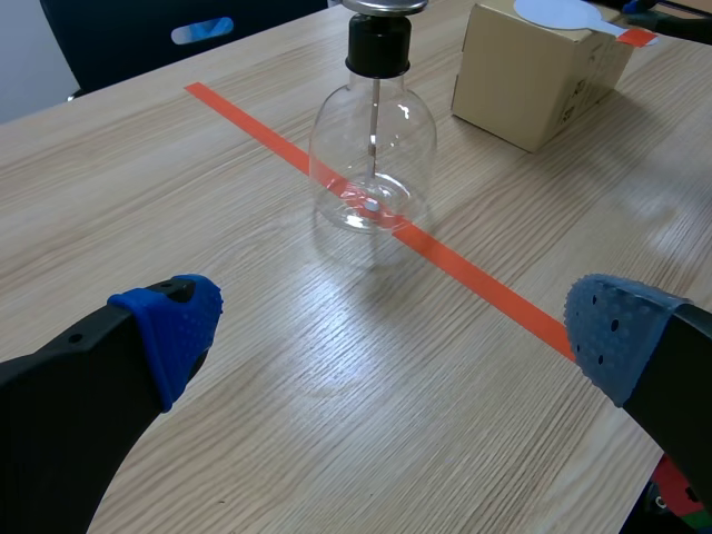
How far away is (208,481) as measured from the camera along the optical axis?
0.224m

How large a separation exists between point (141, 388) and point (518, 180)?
0.355m

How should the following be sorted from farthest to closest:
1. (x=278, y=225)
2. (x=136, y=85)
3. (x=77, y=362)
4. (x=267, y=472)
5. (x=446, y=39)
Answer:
(x=446, y=39), (x=136, y=85), (x=278, y=225), (x=267, y=472), (x=77, y=362)

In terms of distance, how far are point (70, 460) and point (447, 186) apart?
339mm

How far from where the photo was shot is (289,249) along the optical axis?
0.322 metres

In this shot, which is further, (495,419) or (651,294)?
(495,419)

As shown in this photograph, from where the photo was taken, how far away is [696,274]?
1.018 ft

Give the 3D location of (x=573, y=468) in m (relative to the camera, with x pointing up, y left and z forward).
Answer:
(-0.102, -0.112, 0.227)

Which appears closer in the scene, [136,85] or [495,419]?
[495,419]

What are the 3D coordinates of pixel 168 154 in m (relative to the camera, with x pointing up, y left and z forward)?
(0.111, 0.174, 0.396)

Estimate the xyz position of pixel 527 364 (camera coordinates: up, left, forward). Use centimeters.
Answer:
(-5.4, -10.2, 26.5)

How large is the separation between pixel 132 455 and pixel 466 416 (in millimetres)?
182

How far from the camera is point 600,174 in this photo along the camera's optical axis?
38.0cm

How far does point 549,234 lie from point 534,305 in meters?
0.072

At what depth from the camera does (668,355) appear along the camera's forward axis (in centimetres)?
7.8

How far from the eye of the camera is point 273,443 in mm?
236

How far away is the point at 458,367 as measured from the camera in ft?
0.864

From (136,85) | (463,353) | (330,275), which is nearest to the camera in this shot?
(463,353)

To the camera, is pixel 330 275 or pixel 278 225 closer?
pixel 330 275

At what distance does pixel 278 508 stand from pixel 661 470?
19.8 centimetres

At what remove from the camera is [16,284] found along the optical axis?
303 mm

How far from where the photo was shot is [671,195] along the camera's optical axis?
1.190 feet

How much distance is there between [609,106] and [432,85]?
0.184m
